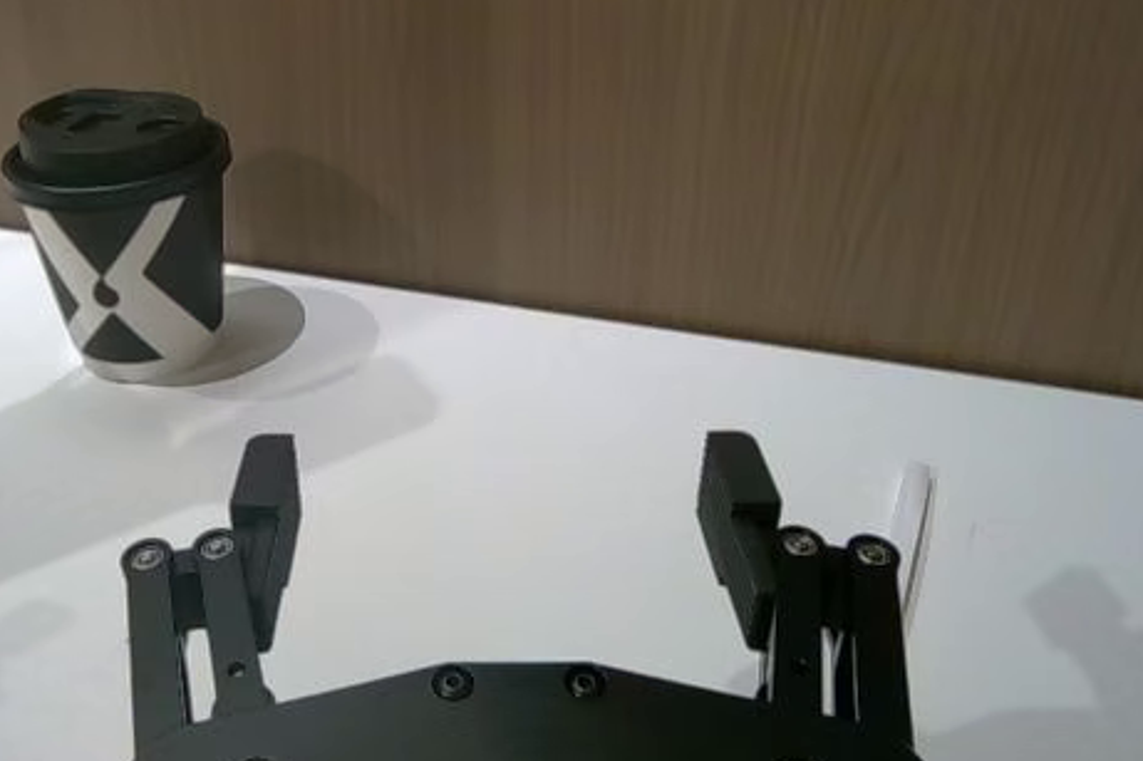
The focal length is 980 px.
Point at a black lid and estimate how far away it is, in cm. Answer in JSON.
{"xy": [95, 147], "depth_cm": 36.7}
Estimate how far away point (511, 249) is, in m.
0.456
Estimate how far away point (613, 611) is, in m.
0.300
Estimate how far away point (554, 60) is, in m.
0.409
